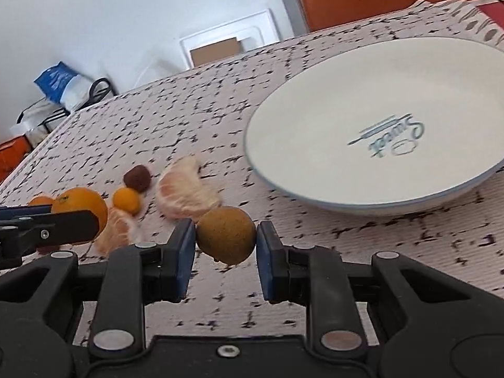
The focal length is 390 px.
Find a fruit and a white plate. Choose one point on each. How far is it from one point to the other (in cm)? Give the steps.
Fruit: pixel (184, 194), depth ≈ 28.2 cm
White plate: pixel (400, 126), depth ≈ 26.6 cm
Gap in the image plane ≈ 16.6 cm
Depth gap = 28.2 - 26.6 = 1.6 cm
Straight-line distance = √(gap in the image plane² + depth gap²) = √(16.6² + 1.6²) = 16.7 cm
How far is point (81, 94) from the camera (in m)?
1.93
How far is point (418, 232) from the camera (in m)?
0.19
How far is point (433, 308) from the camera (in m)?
0.06
